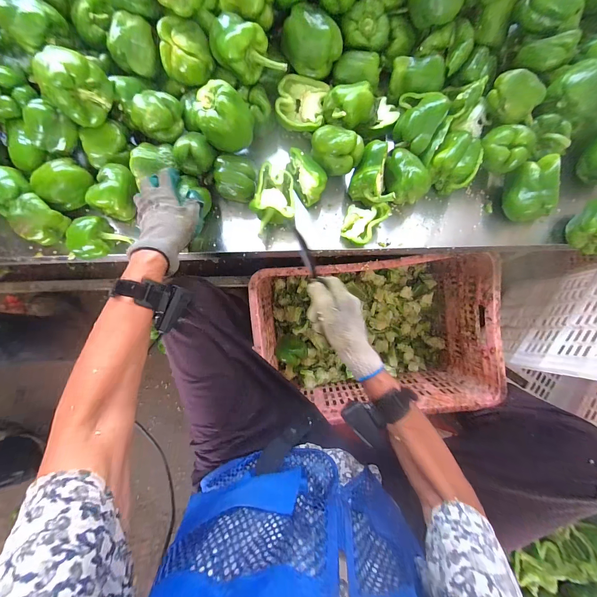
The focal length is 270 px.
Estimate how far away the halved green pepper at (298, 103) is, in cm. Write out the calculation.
Edge pixels: (305, 77), (295, 132)
Real size ≈ 10.2 cm
Size in the image = sqrt((305 - 295)^2 + (132 - 77)^2) = 56 px
Distance from the camera = focal length * real size / size in the image = 270 * 10.2 / 56 = 49.2 cm
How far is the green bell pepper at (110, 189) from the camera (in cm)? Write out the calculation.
Edge pixels: (113, 163), (114, 219)
Real size ≈ 9.9 cm
Size in the image = sqrt((114 - 113)^2 + (219 - 163)^2) = 56 px
Distance from the camera = focal length * real size / size in the image = 270 * 9.9 / 56 = 47.7 cm
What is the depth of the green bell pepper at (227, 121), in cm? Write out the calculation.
Edge pixels: (223, 80), (223, 152)
Real size ≈ 11.7 cm
Size in the image = 152 - 80 = 72 px
Distance from the camera = focal length * real size / size in the image = 270 * 11.7 / 72 = 43.9 cm
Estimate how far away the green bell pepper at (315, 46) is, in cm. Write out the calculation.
Edge pixels: (311, 4), (312, 78)
Real size ≈ 12.0 cm
Size in the image = sqrt((312 - 311)^2 + (78 - 4)^2) = 74 px
Distance from the camera = focal length * real size / size in the image = 270 * 12.0 / 74 = 43.8 cm
